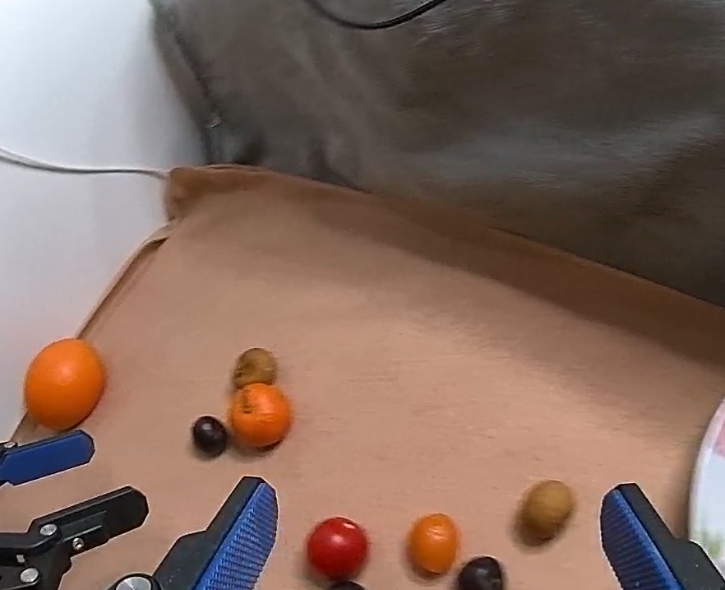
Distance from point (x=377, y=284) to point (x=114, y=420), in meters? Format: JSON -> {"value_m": 0.229}
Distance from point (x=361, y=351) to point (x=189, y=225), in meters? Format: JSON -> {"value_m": 0.231}
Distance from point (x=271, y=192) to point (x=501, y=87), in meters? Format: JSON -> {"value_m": 0.239}
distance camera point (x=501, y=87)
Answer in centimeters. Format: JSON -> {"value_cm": 22.5}
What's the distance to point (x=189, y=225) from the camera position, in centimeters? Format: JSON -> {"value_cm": 44.3}
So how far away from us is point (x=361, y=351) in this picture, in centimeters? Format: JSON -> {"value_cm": 30.8}
